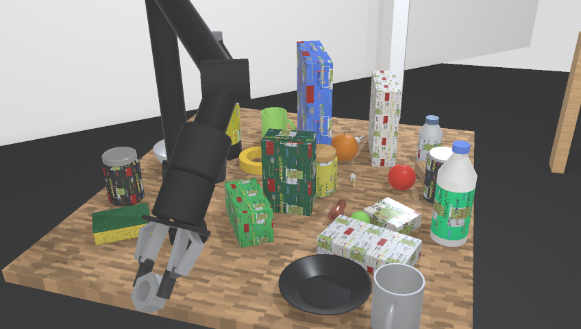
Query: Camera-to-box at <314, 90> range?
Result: about 45 inches
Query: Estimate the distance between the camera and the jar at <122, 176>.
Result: about 44 inches
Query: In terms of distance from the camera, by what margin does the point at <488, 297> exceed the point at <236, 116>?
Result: about 37 inches
